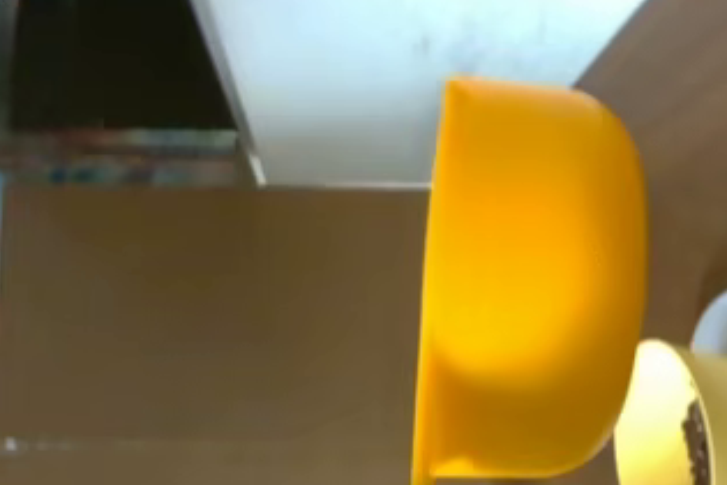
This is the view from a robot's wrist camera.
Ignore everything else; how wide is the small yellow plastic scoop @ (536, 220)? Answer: 2.9 cm.
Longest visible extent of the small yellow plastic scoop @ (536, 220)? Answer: 5.5 cm.
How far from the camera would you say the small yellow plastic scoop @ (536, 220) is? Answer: 9.6 cm.
